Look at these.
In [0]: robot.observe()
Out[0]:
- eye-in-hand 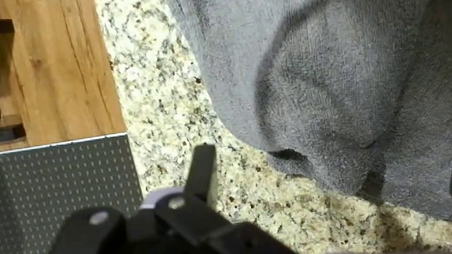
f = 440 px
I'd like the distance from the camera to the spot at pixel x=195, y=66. ~15.9 in.
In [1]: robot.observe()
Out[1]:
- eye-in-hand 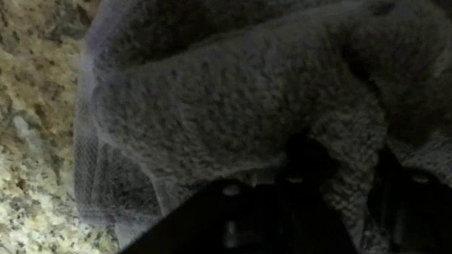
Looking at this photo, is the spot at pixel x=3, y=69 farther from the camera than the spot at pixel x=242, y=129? Yes.
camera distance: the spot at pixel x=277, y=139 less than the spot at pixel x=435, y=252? No.
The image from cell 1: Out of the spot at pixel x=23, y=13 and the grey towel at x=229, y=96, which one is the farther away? The spot at pixel x=23, y=13.
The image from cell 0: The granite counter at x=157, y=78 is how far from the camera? ~16.3 in.
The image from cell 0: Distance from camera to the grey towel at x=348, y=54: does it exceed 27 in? No.
